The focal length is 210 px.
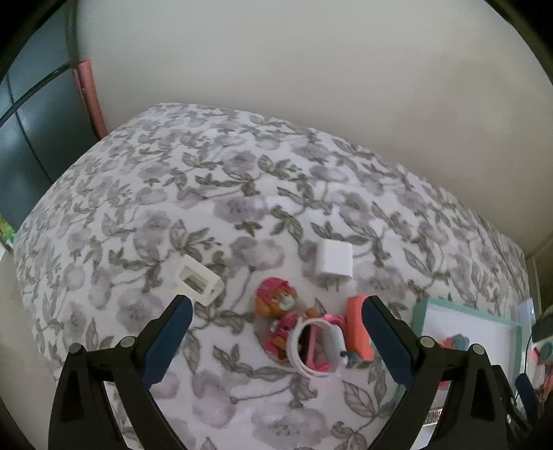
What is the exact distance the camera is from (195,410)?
0.493 ft

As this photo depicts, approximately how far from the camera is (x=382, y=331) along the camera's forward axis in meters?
0.09

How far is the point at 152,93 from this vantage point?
1.878 ft

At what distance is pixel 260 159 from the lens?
0.36 meters

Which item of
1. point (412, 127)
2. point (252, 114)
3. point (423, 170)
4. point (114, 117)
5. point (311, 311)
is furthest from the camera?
point (114, 117)

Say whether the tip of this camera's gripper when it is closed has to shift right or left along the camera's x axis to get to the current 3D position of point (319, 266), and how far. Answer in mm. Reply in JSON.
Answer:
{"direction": "right", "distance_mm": 47}

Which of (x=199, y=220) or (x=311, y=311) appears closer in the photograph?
(x=311, y=311)

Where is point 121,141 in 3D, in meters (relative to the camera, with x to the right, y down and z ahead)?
(-0.417, -0.261, 0.418)

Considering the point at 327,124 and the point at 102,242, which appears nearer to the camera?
the point at 102,242

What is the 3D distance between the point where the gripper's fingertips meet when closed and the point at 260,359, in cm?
10.5

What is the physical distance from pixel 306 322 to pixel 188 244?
0.17 m

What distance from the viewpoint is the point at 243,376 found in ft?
0.58

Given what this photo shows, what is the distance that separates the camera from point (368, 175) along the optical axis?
1.144 ft

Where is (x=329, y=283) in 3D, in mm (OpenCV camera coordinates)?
(62, 52, 237)

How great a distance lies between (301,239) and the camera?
0.884 feet

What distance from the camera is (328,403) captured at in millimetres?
163

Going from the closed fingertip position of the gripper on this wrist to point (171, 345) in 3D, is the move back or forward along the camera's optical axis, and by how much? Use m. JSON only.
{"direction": "back", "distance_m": 0.051}

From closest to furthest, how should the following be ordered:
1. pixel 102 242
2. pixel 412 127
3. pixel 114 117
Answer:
pixel 102 242 → pixel 412 127 → pixel 114 117

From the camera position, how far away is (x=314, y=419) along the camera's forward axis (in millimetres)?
153

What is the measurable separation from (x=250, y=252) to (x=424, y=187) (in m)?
0.36

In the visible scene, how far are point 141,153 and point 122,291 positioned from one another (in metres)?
0.32

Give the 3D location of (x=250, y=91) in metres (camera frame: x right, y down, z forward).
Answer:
(-0.066, -0.379, 0.453)

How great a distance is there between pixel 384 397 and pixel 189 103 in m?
0.83

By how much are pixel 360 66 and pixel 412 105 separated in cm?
13.3

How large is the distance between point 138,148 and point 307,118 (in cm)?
40.8

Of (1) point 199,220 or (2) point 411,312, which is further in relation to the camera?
(1) point 199,220

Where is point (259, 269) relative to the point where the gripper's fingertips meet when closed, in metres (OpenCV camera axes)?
(-0.018, 0.002, 0.113)
